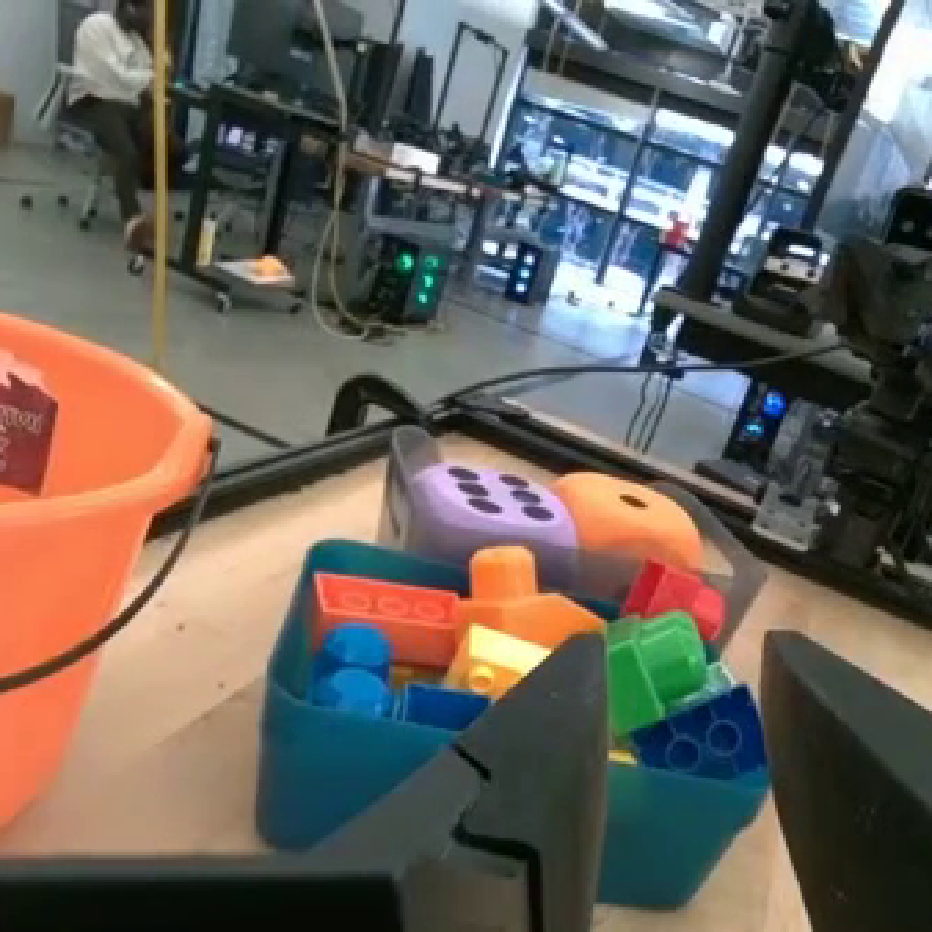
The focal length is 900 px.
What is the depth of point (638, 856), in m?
0.32
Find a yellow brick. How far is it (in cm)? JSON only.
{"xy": [492, 663], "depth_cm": 34.5}
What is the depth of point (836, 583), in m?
0.75
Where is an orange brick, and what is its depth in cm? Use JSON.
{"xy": [412, 610], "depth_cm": 36.7}
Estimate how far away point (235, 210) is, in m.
4.60
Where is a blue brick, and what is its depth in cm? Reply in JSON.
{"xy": [707, 743], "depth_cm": 33.2}
